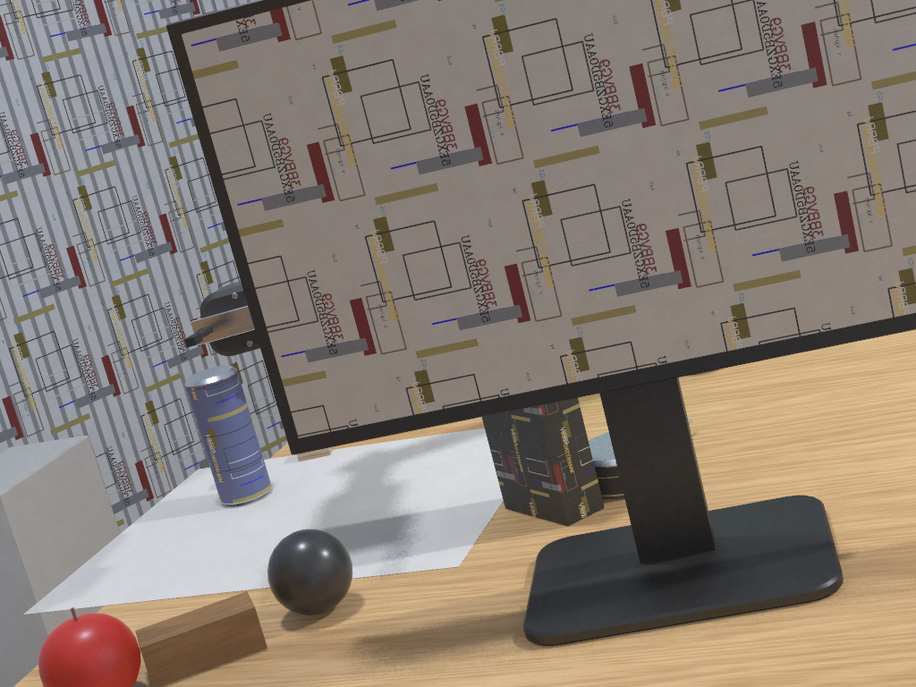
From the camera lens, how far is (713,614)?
0.997 meters

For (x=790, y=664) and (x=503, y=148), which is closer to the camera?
(x=790, y=664)

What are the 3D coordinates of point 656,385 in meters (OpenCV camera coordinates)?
(0.139, 0.030, 1.053)

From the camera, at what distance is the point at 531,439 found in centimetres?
122.3

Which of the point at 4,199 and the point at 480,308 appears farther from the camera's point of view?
the point at 4,199

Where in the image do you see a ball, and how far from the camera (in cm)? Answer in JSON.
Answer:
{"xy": [309, 572], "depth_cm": 114.3}

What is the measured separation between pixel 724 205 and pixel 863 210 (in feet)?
0.299

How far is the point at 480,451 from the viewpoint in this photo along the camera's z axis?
1470mm

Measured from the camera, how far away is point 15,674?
3.143 metres

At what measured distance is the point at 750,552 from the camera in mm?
1062

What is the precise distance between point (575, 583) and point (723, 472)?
22.6 centimetres

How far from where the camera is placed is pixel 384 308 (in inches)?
41.48

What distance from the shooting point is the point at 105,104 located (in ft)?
13.037

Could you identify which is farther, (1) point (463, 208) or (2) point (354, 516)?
(2) point (354, 516)

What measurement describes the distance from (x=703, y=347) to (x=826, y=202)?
0.420ft

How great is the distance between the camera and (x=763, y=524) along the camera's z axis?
3.620ft

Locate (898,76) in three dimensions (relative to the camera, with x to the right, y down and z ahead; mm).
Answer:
(284, -172, 966)

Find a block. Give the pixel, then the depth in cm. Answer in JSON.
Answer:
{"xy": [200, 639], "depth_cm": 112.3}

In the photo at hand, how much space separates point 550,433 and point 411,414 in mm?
174
